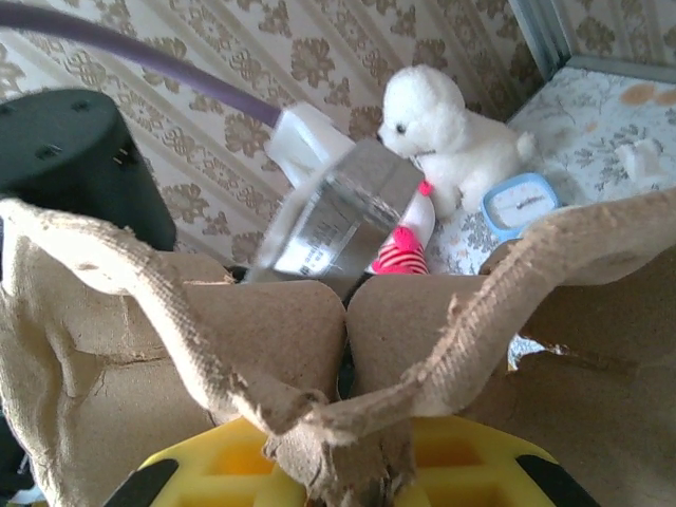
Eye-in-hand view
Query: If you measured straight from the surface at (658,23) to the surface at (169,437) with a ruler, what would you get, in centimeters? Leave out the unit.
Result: 71.9
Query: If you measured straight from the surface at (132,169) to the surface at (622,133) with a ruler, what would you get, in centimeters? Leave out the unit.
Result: 61.3
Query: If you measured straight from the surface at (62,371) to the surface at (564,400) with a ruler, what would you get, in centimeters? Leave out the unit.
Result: 11.8
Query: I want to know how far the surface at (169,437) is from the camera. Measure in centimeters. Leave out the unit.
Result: 10.1
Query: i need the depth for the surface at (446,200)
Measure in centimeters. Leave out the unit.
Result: 63.3
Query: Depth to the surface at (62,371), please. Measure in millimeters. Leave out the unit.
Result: 99
